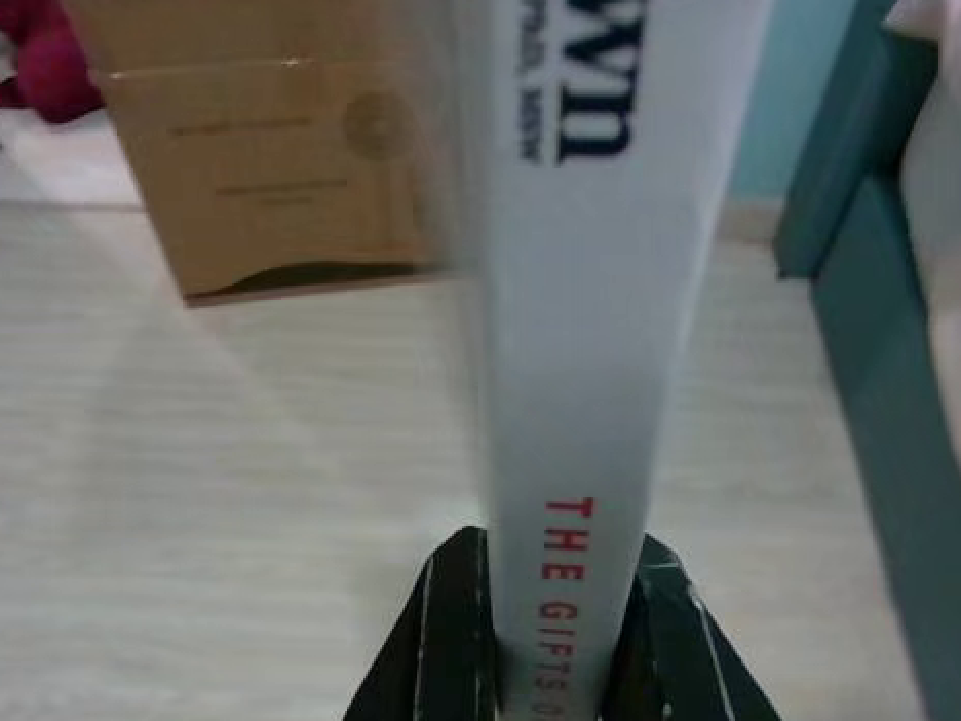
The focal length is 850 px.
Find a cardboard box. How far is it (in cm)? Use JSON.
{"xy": [265, 146], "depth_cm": 94.5}
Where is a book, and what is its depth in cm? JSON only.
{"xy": [592, 383], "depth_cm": 5.8}
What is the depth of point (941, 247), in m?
0.81
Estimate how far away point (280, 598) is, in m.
0.84
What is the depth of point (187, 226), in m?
1.01
